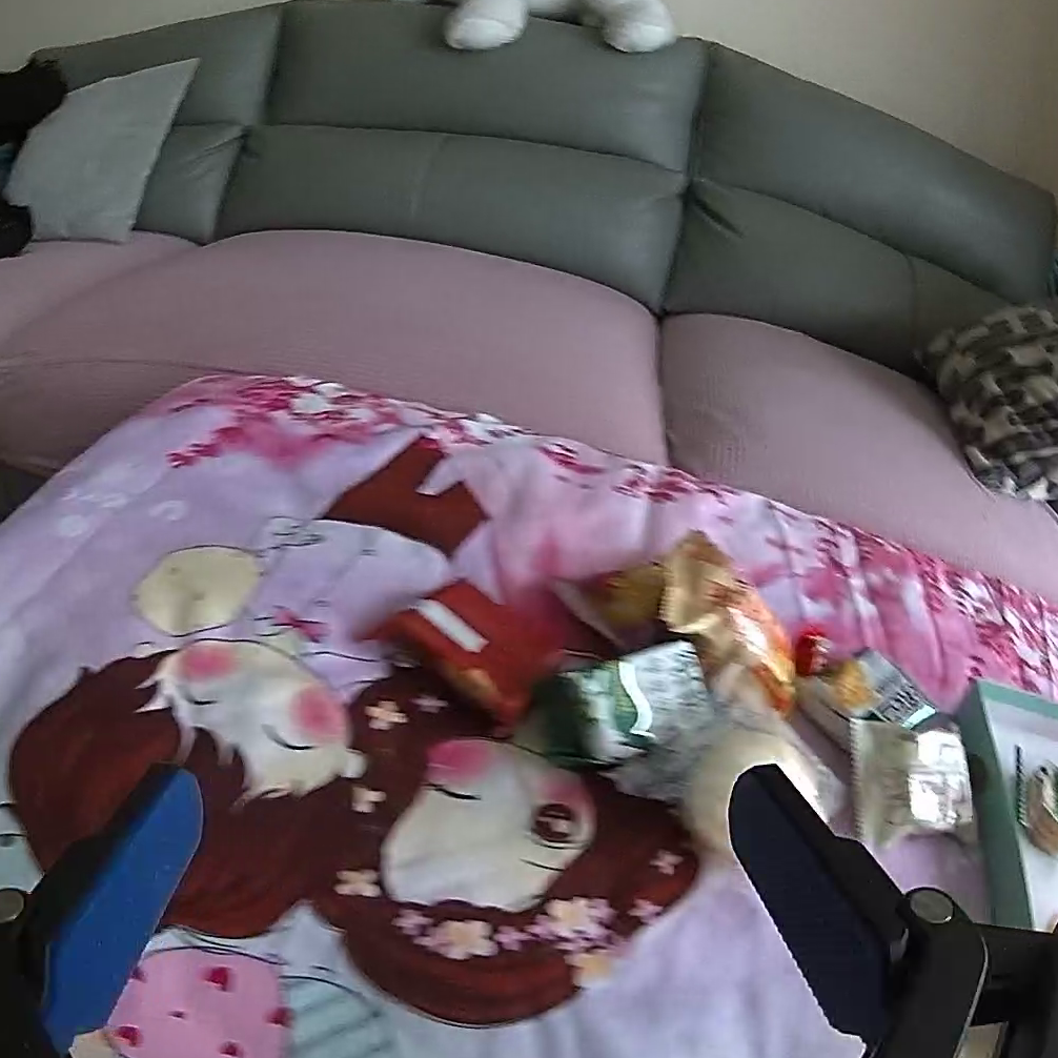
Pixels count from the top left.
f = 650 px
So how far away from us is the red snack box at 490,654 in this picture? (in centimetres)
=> Roughly 27.3 cm.
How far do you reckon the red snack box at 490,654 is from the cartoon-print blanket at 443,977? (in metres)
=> Best guess: 0.134 m.
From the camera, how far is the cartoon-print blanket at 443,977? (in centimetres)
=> I'd say 19.0 cm.
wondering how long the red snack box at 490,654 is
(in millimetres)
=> I make the red snack box at 490,654 about 62 mm.
